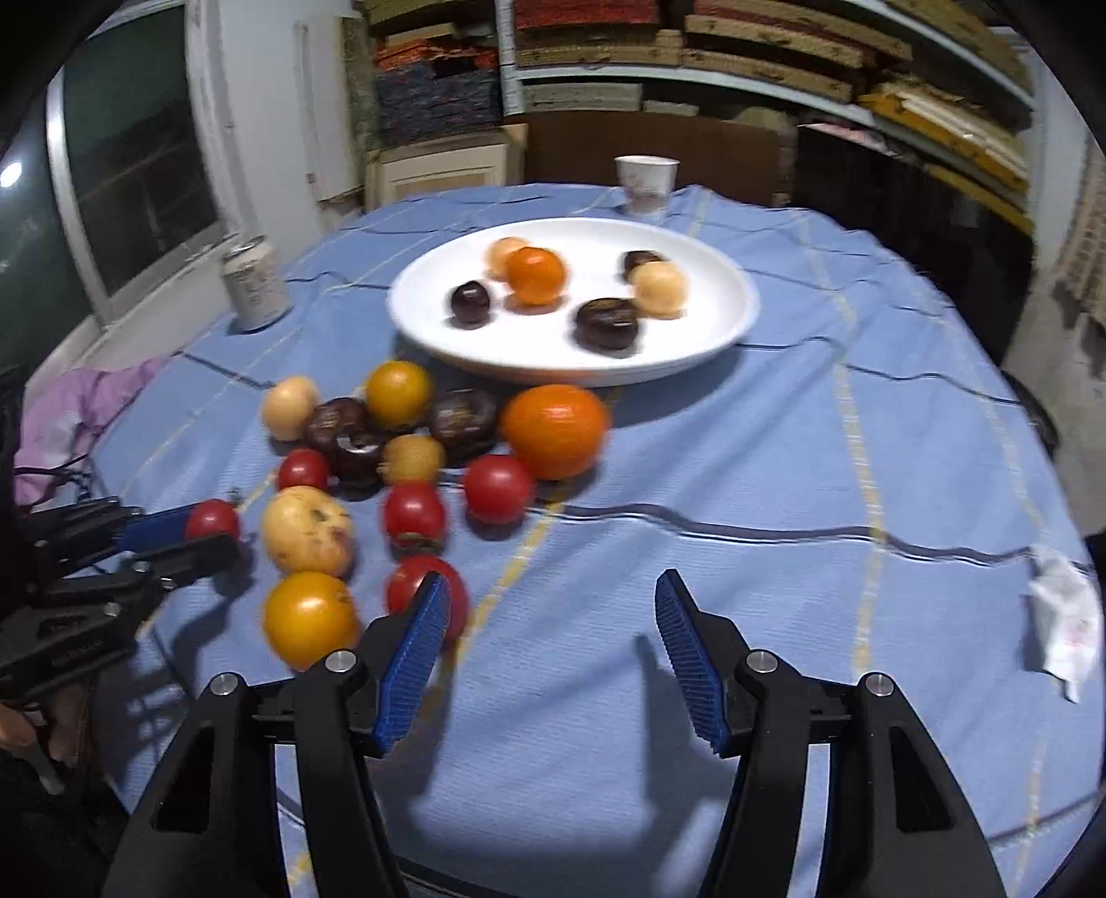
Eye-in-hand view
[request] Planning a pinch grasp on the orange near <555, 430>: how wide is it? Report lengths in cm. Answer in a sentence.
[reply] It measures about 4.4 centimeters.
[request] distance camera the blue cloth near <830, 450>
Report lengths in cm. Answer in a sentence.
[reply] The blue cloth near <830, 450> sits about 20.0 centimeters away.
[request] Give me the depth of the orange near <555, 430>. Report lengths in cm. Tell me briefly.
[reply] Depth: 17.3 centimeters.
